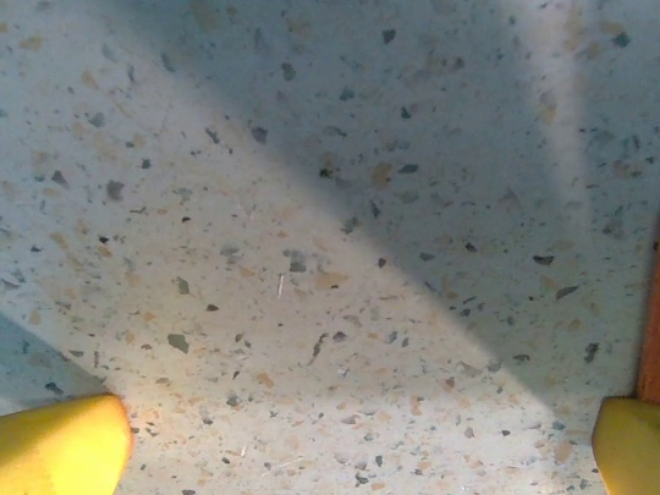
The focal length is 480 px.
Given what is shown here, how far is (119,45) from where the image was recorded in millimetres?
64

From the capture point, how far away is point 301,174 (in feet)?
0.23

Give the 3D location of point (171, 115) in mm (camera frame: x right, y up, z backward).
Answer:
(-22, 19, -68)

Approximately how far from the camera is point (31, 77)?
0.219 feet

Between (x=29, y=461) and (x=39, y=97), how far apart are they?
2.05 inches

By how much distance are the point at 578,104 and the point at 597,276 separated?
0.03 meters

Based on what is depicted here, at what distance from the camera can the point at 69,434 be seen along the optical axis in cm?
7.9

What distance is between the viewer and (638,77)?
2.43 inches

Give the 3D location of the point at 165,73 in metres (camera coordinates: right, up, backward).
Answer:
(-0.022, 0.024, -0.065)

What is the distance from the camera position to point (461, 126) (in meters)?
0.07

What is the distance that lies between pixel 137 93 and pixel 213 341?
4.3 cm

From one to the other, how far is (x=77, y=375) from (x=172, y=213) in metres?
0.04

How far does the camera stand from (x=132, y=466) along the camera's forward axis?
10.0 cm

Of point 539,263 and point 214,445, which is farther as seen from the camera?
point 214,445

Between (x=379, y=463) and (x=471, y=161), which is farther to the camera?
(x=379, y=463)

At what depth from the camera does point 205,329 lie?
84 millimetres

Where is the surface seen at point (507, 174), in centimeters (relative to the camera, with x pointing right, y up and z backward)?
(2.6, 1.1, -6.9)

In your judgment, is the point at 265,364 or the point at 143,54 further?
the point at 265,364

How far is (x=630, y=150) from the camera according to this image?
66 millimetres

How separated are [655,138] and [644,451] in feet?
0.17

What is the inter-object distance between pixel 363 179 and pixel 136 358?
0.05m
